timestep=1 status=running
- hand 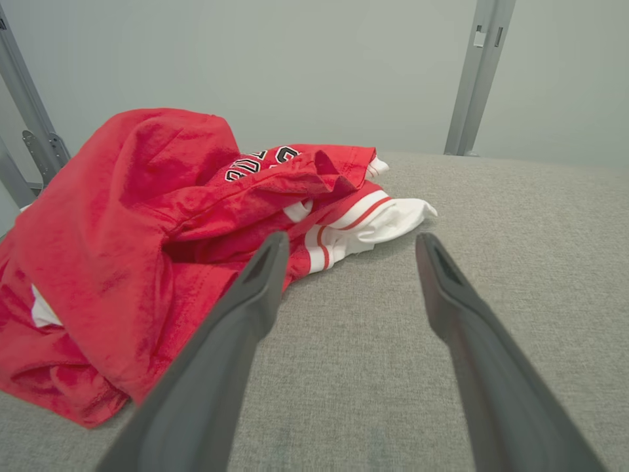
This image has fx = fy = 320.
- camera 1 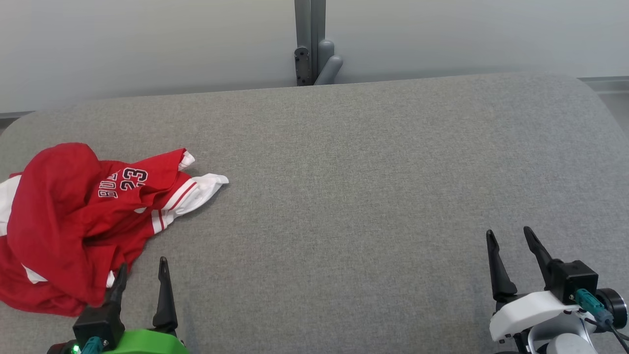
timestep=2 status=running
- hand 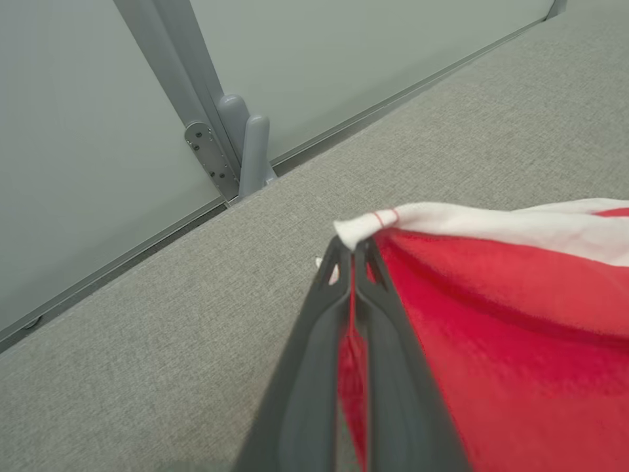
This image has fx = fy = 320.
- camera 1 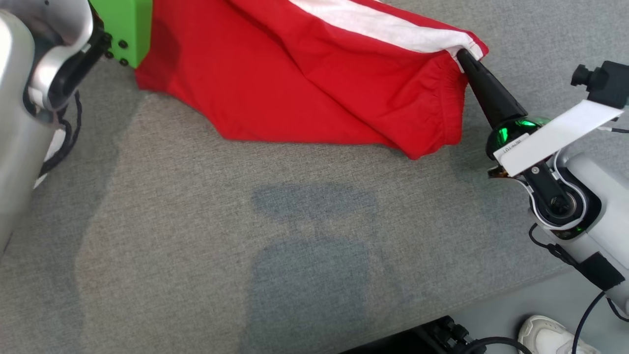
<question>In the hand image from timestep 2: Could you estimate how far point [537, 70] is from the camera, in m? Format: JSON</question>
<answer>{"result_m": 0.253}</answer>
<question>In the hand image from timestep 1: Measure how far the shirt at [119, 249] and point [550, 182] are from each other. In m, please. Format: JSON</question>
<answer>{"result_m": 0.400}</answer>
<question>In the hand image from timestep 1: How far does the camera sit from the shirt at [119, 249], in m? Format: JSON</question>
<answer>{"result_m": 0.163}</answer>
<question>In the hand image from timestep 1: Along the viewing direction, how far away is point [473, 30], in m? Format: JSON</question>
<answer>{"result_m": 0.552}</answer>
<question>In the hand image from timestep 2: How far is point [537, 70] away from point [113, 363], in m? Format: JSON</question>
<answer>{"result_m": 0.370}</answer>
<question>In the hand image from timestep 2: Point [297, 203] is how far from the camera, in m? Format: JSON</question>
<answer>{"result_m": 0.209}</answer>
